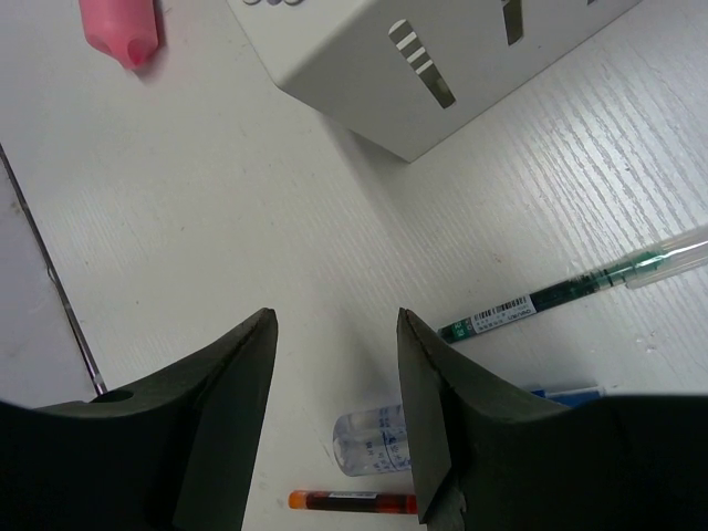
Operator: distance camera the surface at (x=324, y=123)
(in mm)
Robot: 246 mm
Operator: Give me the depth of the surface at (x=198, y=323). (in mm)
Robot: 293 mm
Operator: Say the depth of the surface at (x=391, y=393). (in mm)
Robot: 240 mm
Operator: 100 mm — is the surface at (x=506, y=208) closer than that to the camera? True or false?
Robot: false
